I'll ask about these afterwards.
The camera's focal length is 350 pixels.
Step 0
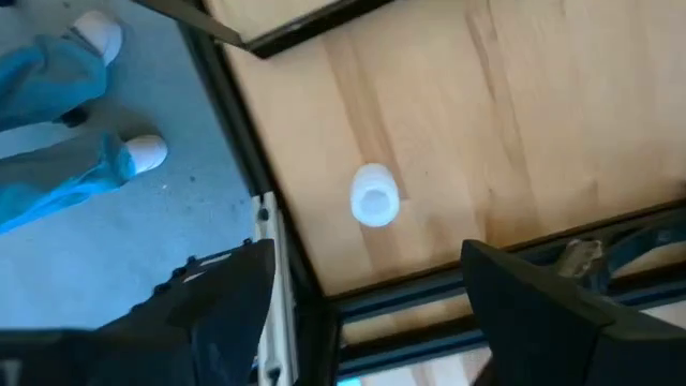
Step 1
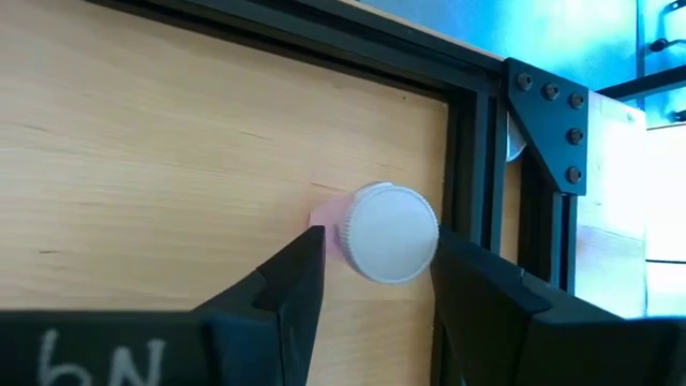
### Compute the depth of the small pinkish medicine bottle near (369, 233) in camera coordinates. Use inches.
3.7 inches.

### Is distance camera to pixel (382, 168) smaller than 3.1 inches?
No.

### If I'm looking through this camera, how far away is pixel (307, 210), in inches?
6.0 inches.

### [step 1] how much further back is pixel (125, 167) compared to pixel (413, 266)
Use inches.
1.2 inches.

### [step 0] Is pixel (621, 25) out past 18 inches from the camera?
No.

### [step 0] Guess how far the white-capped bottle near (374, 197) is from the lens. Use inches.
8.6 inches.

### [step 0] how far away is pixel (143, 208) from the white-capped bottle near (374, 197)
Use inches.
49.3 inches.

